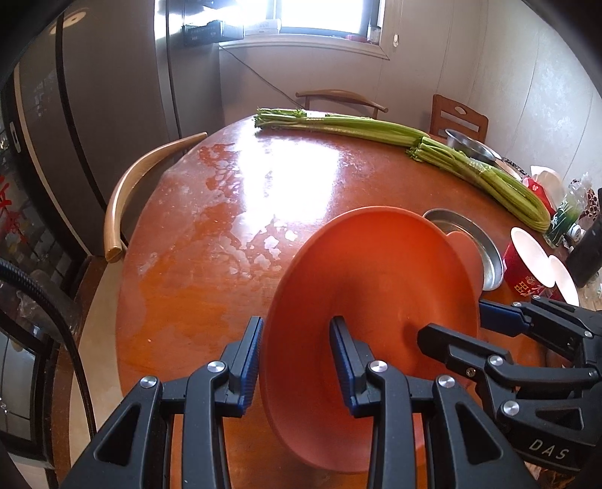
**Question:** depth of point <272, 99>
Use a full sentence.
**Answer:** The camera sees point <272, 99> at a depth of 1044 mm.

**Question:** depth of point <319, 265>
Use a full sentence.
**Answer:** The camera sees point <319, 265> at a depth of 121 mm.

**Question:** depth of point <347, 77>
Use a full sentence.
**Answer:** The camera sees point <347, 77> at a depth of 942 mm.

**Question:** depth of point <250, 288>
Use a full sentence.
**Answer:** The camera sees point <250, 288> at a depth of 207 mm.

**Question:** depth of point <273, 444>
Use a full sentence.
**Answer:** The camera sees point <273, 444> at a depth of 127 mm.

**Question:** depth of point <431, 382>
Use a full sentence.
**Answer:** The camera sees point <431, 382> at a depth of 69 mm.

